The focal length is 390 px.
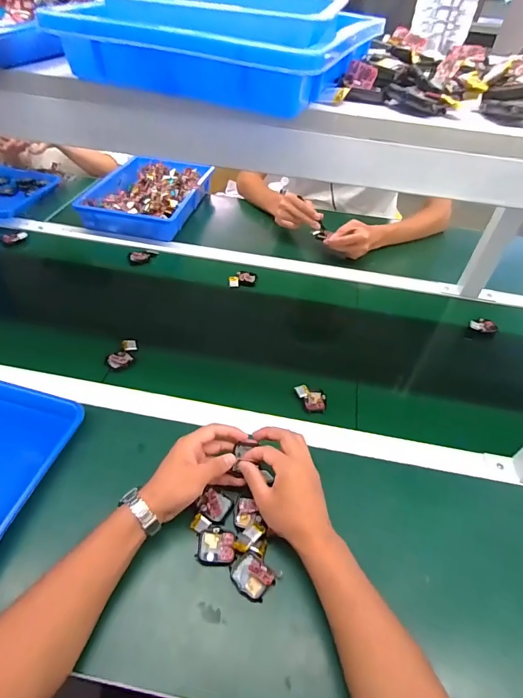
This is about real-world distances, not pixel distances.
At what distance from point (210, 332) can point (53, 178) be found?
635 mm

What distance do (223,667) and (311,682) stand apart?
88mm

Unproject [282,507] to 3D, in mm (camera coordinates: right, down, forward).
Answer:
(23, 173, 426)

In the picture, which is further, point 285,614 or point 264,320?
point 264,320

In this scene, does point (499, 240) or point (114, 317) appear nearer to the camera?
point (499, 240)

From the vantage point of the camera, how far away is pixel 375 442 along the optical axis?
661 mm

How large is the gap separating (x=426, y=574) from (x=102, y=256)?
3.968 ft

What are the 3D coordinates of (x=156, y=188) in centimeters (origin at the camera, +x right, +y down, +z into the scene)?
(-26.1, -39.6, 96.8)

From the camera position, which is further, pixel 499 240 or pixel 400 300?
pixel 400 300

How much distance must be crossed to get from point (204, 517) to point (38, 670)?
0.653ft

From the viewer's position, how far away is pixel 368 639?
351 mm

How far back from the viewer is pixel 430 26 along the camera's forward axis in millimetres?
475

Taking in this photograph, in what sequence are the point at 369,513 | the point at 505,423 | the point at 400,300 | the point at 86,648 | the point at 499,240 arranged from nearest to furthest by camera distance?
1. the point at 86,648
2. the point at 369,513
3. the point at 499,240
4. the point at 400,300
5. the point at 505,423

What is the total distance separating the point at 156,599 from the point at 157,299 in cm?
97.9

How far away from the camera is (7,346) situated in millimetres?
907

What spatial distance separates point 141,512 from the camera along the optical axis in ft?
1.401

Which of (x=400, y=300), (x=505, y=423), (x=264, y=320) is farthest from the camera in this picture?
(x=264, y=320)

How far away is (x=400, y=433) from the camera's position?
3.997ft

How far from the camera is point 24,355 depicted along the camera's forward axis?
943 millimetres

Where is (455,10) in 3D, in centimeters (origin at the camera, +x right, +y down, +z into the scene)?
(22.8, -39.7, 45.9)

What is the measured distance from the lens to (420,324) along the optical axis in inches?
45.26

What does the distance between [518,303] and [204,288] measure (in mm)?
883

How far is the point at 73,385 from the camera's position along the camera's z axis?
810 millimetres
